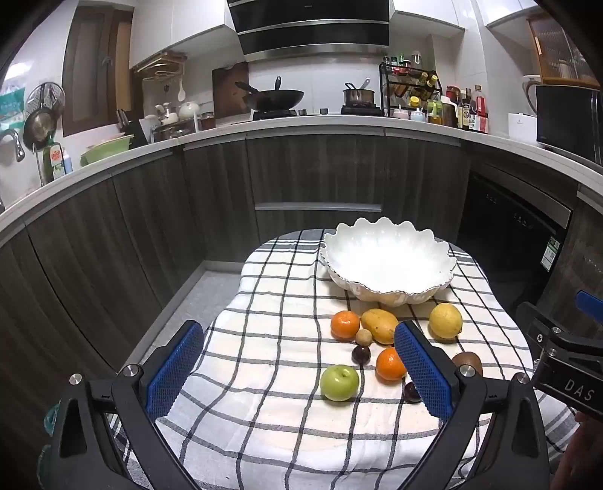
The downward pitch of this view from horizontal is 28°.
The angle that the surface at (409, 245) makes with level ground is 47°.
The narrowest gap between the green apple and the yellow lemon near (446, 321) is 15.8 cm.
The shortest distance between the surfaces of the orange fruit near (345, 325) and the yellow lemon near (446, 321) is 11.9 cm.
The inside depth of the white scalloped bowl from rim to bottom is 6.1 cm.
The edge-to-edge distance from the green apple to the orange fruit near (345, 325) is 7.4 cm.
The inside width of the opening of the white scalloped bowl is 26.7 cm.
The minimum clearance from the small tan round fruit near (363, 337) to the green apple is 6.7 cm.
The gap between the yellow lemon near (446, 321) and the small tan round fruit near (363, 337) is 10.1 cm.
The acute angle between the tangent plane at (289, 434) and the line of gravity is 90°.
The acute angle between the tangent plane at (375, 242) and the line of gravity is 46°.
